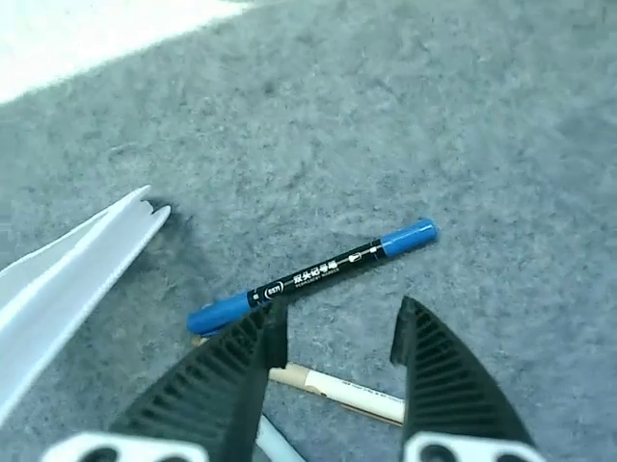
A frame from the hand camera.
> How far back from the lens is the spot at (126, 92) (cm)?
24.8cm
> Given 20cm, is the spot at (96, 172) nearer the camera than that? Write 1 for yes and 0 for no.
0
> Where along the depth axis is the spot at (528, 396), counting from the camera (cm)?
20.1cm
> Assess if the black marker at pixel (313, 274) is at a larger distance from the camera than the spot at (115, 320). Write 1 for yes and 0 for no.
0
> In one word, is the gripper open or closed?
Open
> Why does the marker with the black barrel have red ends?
Its ends are actually blue, not red.
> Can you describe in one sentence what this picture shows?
A gripper with dark ridged fingers reaches over a grey fuzzy surface where a double-ended marker, a white and tan pen-like stick and some folded white material are lying.
